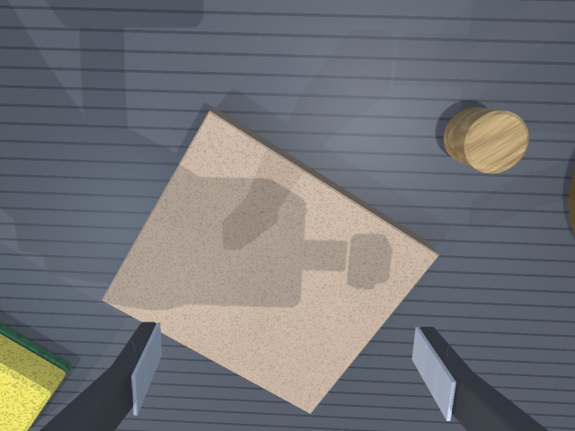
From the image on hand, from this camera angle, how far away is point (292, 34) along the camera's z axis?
20.3cm

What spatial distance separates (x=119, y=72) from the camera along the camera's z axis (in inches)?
8.11

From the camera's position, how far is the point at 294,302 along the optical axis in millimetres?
220

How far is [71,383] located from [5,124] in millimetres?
153

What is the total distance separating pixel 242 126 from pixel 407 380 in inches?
6.78

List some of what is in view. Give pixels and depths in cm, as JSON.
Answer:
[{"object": "box", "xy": [267, 264], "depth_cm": 21.3}, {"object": "cylinder", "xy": [486, 138], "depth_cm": 19.2}]

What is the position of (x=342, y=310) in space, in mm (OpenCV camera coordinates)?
(27, 47, 221)

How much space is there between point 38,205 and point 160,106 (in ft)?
0.277

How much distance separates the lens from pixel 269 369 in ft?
0.758

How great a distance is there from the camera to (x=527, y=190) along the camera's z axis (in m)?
0.228

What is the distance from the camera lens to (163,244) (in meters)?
0.209

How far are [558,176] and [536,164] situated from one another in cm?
1.3

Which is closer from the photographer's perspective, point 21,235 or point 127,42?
point 127,42

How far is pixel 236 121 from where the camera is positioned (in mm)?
212

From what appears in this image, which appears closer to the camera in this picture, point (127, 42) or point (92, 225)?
point (127, 42)

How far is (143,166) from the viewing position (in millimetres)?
219

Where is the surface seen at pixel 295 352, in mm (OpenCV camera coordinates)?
(4, 70, 228)
